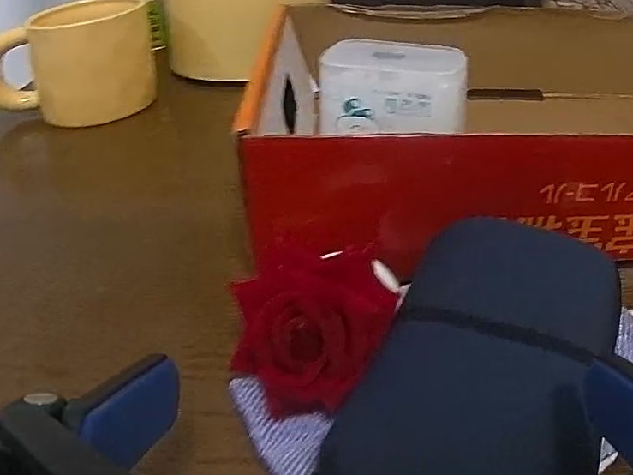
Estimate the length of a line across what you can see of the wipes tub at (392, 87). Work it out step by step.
Real size ≈ 6.5 cm
Edge pixels: (317, 87), (466, 87)
Size in the image = 466 - 317 = 149 px
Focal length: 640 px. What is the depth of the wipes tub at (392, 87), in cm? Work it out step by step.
Depth = focal length * real size / size in the image = 640 * 6.5 / 149 = 27.9 cm
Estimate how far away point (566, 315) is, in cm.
19.1
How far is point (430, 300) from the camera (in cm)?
19.6
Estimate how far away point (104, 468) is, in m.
0.073
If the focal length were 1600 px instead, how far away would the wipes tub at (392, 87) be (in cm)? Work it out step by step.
Depth = focal length * real size / size in the image = 1600 * 6.5 / 149 = 69.8 cm
